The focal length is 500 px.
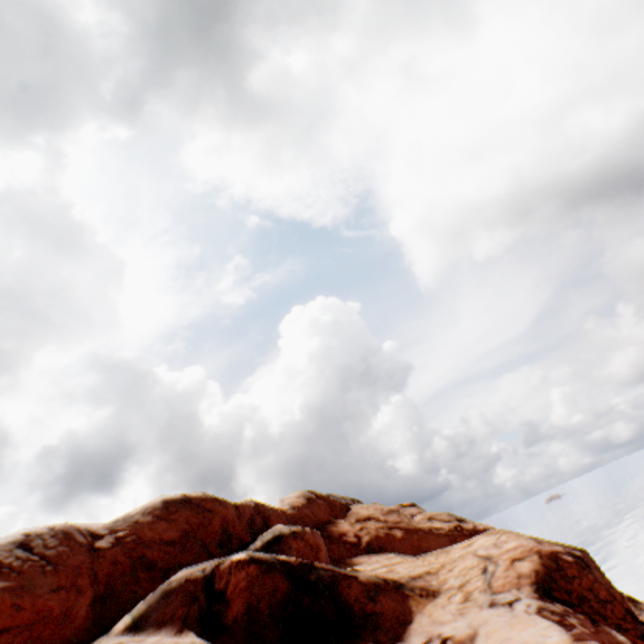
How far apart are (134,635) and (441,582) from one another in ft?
43.3

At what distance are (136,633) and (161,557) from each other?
556 centimetres

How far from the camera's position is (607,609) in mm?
21309

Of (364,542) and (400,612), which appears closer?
(400,612)

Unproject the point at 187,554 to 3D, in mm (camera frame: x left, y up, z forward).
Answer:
(6561, -11302, 25782)

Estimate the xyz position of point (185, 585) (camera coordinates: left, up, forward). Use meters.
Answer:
(5.29, -10.20, 20.70)

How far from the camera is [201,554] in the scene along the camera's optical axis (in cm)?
2622

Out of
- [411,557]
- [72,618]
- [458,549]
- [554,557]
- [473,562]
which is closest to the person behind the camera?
[72,618]

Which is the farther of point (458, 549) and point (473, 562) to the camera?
point (458, 549)

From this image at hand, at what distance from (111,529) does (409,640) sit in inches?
581

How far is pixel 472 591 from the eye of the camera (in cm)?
2274

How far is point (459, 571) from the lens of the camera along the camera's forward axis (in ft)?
81.2

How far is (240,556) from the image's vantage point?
21.3 metres

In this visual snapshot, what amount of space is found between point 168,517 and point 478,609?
48.8ft

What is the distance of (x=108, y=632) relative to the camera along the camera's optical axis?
2013 cm

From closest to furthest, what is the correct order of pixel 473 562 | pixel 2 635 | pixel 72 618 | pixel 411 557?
pixel 2 635 < pixel 72 618 < pixel 473 562 < pixel 411 557

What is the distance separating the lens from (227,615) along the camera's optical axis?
66.3 ft

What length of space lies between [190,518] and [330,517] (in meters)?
12.9

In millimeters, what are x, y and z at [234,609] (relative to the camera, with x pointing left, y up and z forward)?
(3328, -10781, 20248)

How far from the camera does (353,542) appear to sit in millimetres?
33653

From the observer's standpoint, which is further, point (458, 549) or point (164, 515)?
point (458, 549)

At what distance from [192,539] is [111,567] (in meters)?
3.95

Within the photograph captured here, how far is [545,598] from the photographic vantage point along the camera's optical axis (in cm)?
2109
